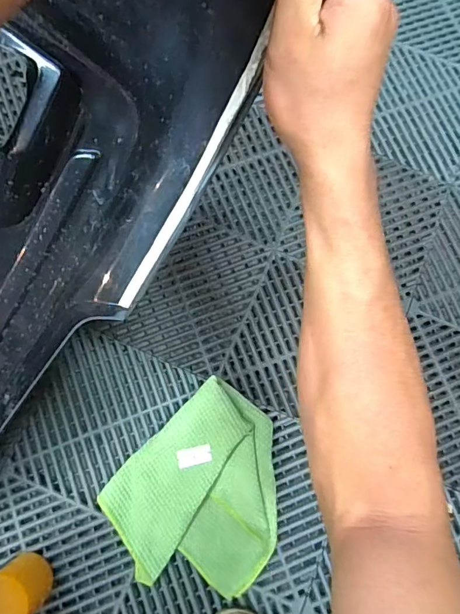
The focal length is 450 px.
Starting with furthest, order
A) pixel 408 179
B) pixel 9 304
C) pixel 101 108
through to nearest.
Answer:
pixel 408 179
pixel 9 304
pixel 101 108

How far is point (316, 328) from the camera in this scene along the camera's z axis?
29.3 cm

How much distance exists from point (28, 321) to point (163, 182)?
21.8 centimetres

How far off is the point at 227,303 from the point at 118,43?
33.6cm

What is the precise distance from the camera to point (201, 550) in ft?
1.767

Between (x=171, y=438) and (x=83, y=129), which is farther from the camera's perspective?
(x=171, y=438)

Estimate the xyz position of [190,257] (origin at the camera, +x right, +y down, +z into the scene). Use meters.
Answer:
(-0.055, -0.069, 0.624)

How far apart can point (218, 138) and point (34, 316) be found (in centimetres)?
27.3

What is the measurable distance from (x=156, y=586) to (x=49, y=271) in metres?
0.388

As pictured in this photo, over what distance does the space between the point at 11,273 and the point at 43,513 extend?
29.7 cm

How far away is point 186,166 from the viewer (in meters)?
0.384

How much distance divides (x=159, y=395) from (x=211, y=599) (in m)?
0.247

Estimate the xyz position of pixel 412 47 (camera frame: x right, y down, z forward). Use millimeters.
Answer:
(285, -406, 705)

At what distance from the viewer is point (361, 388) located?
27.5cm

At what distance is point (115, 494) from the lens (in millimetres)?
537

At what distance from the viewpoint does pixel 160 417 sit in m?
0.572

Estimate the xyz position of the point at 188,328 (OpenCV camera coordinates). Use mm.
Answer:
(-55, 29, 604)

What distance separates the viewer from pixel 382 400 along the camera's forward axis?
274 millimetres

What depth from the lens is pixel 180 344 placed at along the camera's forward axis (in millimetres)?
598

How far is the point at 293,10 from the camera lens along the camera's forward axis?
22.8cm

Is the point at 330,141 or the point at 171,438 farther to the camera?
the point at 171,438

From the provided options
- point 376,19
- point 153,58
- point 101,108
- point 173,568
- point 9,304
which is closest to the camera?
point 376,19
